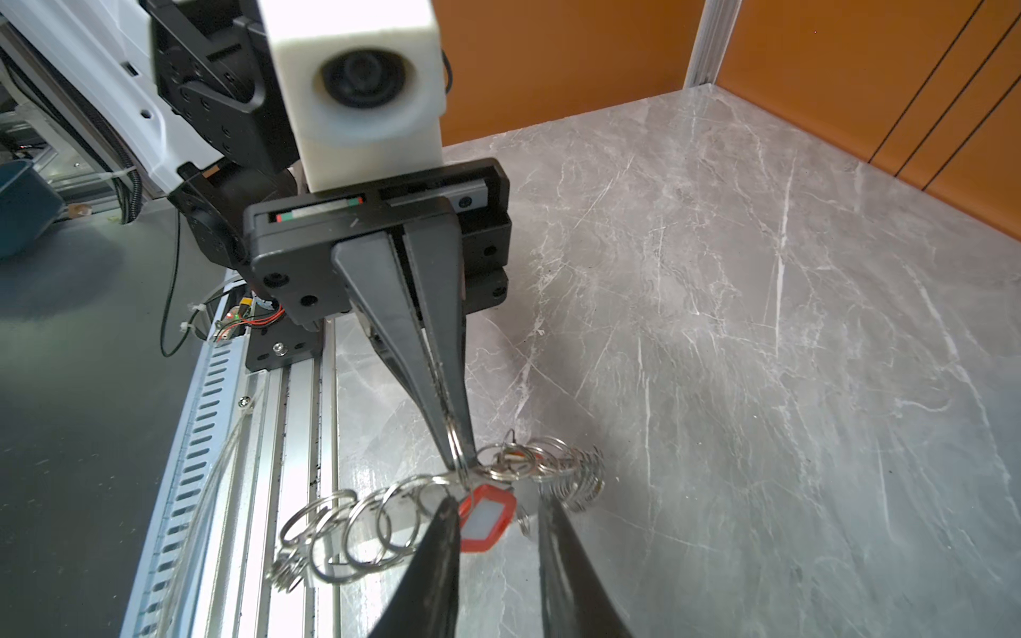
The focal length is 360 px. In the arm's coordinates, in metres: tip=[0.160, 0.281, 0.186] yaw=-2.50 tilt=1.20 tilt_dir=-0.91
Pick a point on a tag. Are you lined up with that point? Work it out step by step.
Tag: at (487, 508)
Going straight down, the gripper lands at: (515, 591)
Gap right in the picture ≈ -0.005 m
Gap up in the picture ≈ 0.007 m
Picture right, in the arm's axes = (cos(yaw), sin(yaw)) = (cos(-2.50), sin(-2.50)) = (-0.801, -0.598)
Picture up, in the arm's axes = (-sin(yaw), cos(yaw)) = (0.598, -0.801)
Move = gap right · picture right + gap up · picture up = -0.005 · (-0.801, -0.598) + 0.007 · (0.598, -0.801) = (0.008, -0.003) m
Goal = tip + move = (0.160, 0.281) + (0.008, -0.003) = (0.168, 0.278) m
Length of the move = √(0.008² + (-0.003)²) = 0.009 m
Lined up (within 0.02 m)? 0.009 < 0.02, so yes
